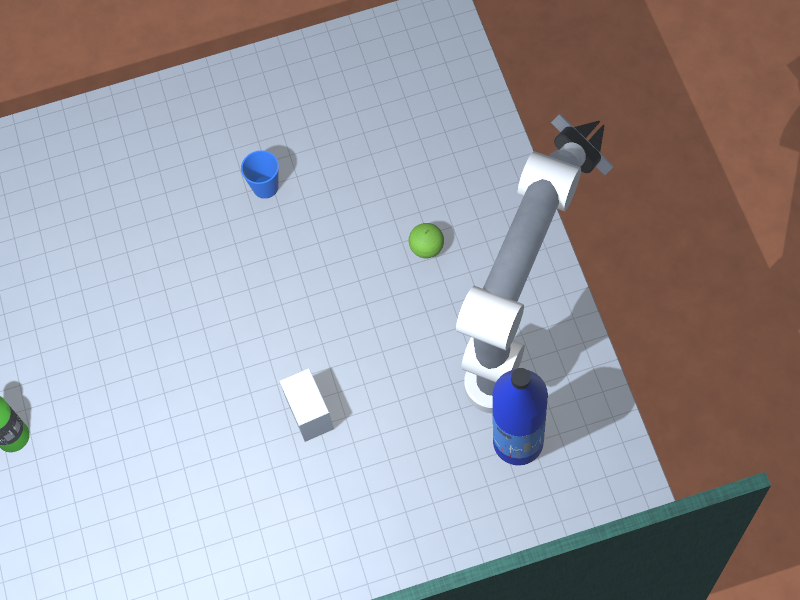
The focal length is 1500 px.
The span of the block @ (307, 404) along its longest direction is 0.12 metres.
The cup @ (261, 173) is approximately 0.07 metres in width.
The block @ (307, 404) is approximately 0.06 metres in width.
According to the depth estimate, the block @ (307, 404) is 2.56 metres from the camera.
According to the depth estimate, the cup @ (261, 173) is 2.84 metres from the camera.
